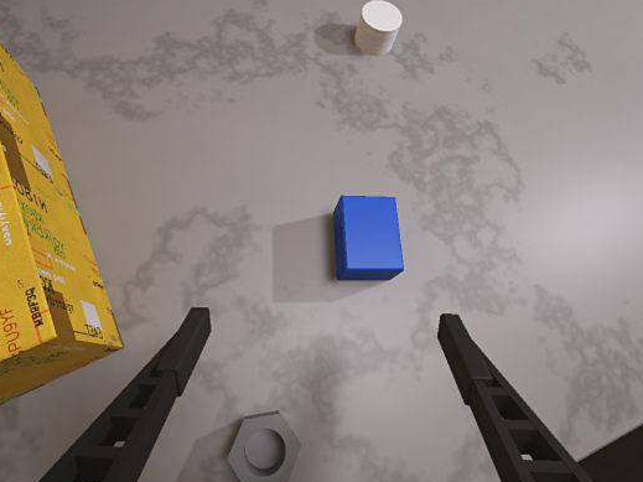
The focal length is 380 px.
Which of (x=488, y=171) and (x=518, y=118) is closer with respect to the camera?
(x=488, y=171)

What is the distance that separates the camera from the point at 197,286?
0.232 metres

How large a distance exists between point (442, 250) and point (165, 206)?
0.189 m

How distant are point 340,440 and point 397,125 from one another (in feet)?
0.721

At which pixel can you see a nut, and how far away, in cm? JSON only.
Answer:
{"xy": [278, 470], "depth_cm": 19.5}

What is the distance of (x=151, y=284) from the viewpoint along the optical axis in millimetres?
229

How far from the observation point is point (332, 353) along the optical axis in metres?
0.232

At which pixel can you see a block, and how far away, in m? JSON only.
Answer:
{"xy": [367, 238], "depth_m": 0.227}

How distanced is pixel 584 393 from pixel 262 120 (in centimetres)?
28.2

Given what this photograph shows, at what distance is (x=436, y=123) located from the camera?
0.981 ft

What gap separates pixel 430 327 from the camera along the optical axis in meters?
0.246

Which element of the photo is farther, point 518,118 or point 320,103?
point 518,118

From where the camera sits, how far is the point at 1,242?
149 millimetres

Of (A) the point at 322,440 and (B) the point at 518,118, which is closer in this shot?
(A) the point at 322,440

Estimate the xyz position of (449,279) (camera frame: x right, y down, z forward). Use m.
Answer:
(0.086, 0.026, 0.259)

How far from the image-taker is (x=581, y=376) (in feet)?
0.825

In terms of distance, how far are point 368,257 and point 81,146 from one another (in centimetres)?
20.2

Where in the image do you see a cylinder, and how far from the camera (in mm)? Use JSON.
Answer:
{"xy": [378, 27], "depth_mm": 288}

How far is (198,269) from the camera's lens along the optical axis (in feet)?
0.773

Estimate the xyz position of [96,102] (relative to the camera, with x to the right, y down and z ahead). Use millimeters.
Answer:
(-158, -97, 260)
